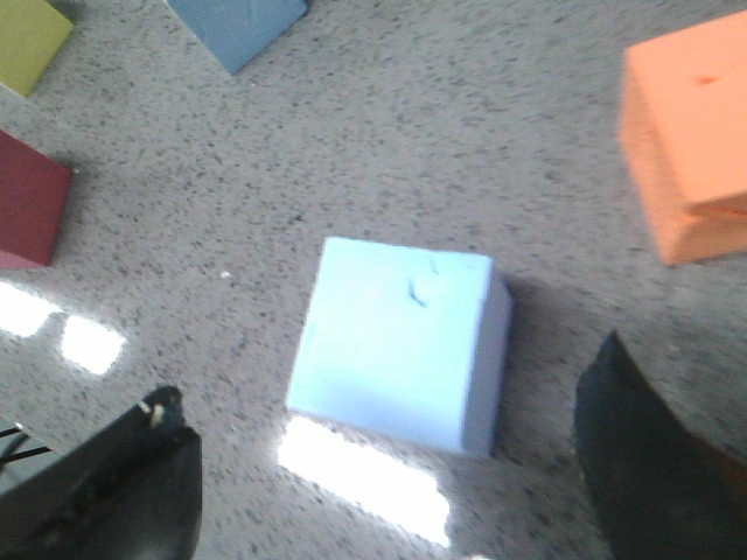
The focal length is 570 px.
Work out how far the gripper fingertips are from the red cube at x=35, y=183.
11.4 inches
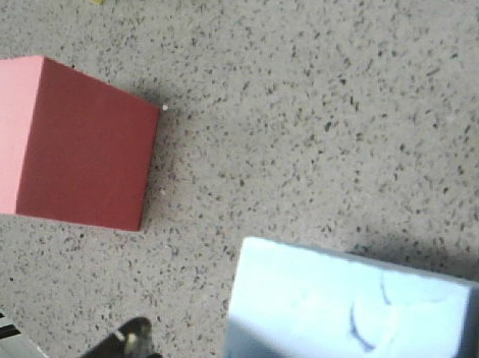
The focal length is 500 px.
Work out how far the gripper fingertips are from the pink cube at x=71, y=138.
5.6 inches
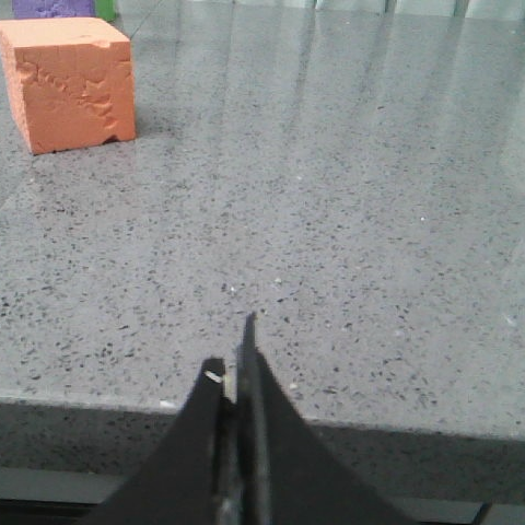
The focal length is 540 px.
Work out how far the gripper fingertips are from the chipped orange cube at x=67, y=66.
9.3 inches
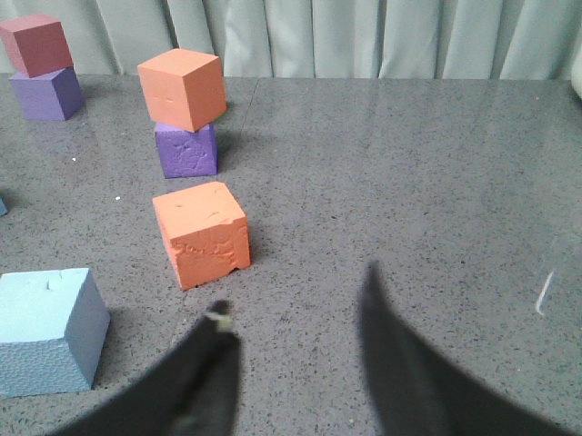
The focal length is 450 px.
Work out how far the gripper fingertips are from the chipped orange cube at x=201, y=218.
10.1 inches
